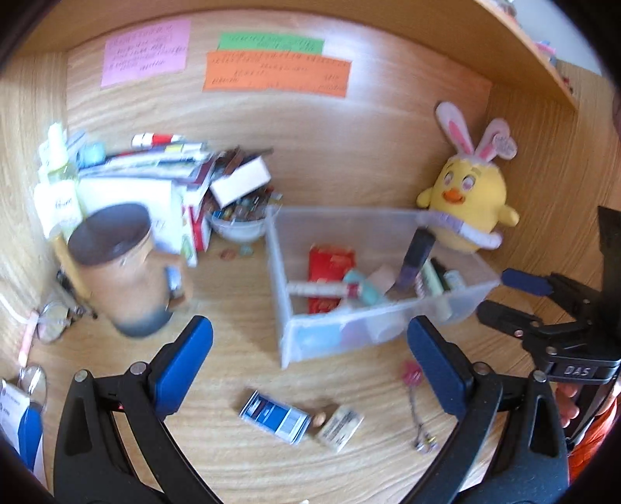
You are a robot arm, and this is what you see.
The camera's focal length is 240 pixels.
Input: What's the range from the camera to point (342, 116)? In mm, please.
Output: ~330 millimeters.
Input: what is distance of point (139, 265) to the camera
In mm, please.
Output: ~159 millimeters.
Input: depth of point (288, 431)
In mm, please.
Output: ~150 millimeters.
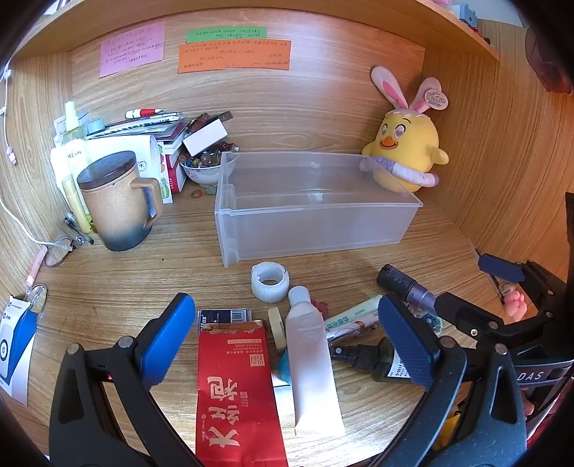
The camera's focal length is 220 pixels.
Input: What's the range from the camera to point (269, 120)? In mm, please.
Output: ~402 millimeters.
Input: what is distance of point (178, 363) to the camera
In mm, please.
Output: ~156 millimeters.
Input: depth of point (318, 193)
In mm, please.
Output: ~389 millimeters.
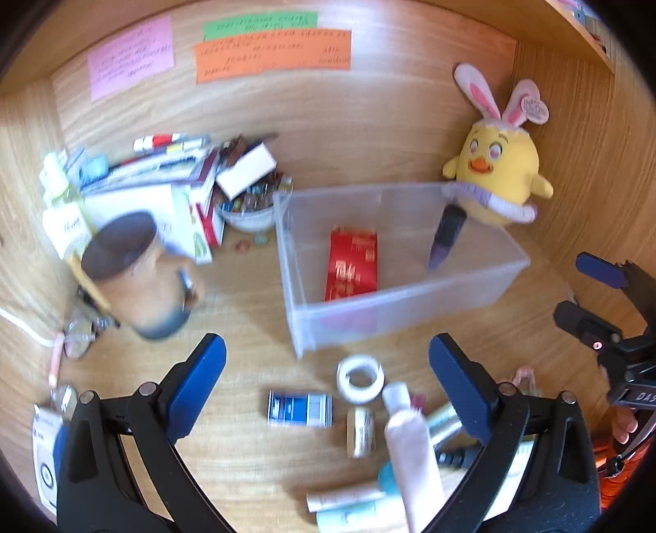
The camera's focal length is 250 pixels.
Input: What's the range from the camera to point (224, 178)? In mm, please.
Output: ~279 millimeters.
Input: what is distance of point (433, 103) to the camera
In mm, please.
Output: ~326 millimeters.
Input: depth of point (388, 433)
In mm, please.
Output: ~156 millimeters.
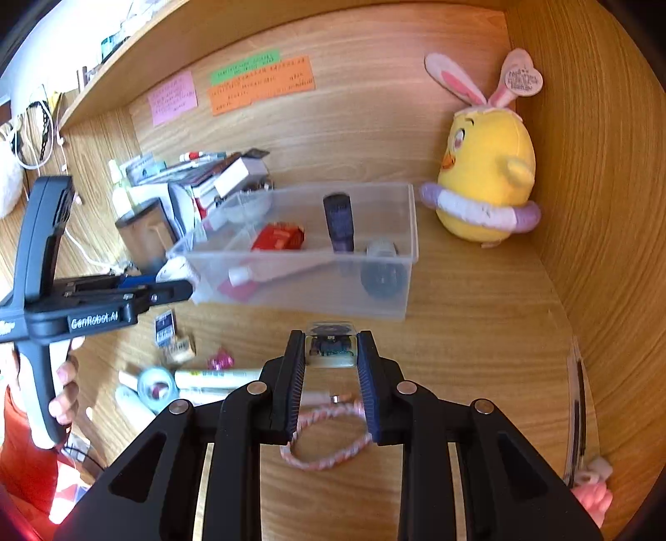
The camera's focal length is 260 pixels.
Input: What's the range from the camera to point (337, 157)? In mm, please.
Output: ~404 millimeters.
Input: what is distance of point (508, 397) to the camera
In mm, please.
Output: ~146 millimeters.
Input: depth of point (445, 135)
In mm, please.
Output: ~328 millimeters.
